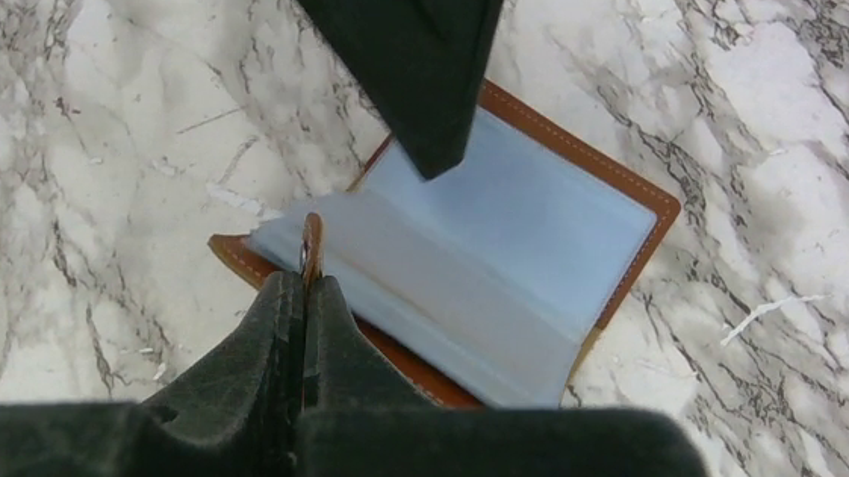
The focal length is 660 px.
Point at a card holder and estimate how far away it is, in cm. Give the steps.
Position in the image: (534, 227)
Edge pixels: (361, 174), (601, 328)
Span in pixels = √((601 − 361)² + (328 − 174)²) = 285 px
Real span ≈ 10.3 cm
Depth = focal length × real span / span in pixels = 660 × 10.3 / 285 = 23.9 cm
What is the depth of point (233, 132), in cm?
27.4
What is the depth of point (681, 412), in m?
0.213
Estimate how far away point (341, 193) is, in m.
0.257
